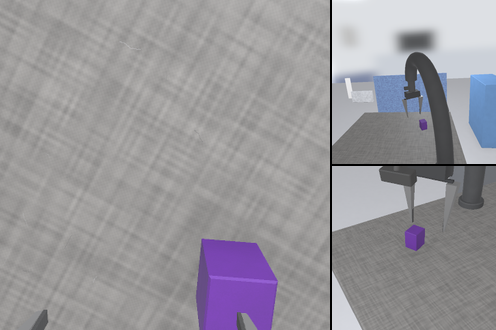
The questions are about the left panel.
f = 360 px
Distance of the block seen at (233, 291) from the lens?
19.3cm
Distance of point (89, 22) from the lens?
22.0cm
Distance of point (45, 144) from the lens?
23.5cm
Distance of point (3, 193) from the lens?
24.1cm
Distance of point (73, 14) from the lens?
21.9cm
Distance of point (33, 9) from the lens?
21.9cm
